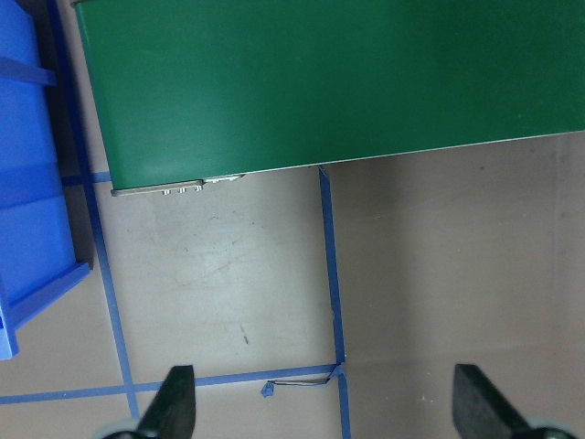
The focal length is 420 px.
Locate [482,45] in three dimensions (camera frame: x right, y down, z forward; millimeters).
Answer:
(151, -142, 342)

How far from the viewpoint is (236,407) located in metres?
0.48

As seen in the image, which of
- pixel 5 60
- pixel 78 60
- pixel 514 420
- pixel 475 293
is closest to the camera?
pixel 514 420

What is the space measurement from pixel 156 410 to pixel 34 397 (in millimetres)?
470

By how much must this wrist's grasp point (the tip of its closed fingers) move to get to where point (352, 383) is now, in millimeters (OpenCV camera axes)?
(53, 126, 320)

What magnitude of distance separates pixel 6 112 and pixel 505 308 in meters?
0.52

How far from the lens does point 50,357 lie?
1.539 feet

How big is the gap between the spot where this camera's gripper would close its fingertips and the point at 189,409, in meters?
0.05

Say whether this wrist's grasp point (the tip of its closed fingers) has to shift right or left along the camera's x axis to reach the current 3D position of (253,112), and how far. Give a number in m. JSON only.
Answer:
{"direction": "left", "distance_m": 0.047}

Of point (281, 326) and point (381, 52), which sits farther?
point (281, 326)

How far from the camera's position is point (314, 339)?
469 mm

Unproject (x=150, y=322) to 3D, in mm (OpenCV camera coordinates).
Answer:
(-158, 110, 462)

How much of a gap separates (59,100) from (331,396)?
1.390ft

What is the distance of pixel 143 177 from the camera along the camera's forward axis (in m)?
0.36

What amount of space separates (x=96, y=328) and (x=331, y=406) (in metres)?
0.28

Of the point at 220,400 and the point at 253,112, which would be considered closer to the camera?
the point at 253,112

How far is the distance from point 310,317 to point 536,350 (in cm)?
25.7

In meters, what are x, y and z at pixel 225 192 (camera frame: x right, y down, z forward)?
(-0.071, -0.029, 0.435)

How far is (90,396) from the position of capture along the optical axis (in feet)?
1.57

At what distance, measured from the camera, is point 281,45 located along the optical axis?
341 millimetres

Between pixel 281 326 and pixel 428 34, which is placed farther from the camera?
pixel 281 326

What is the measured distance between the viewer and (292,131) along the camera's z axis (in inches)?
13.91

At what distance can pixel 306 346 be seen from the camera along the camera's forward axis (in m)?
0.47

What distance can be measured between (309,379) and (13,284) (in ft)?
1.01

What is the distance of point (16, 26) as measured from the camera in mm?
366

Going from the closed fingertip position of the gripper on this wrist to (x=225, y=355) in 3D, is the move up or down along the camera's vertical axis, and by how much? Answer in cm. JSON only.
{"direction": "down", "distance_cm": 9.2}

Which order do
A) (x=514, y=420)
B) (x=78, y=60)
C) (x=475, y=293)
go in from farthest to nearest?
(x=475, y=293) > (x=78, y=60) > (x=514, y=420)
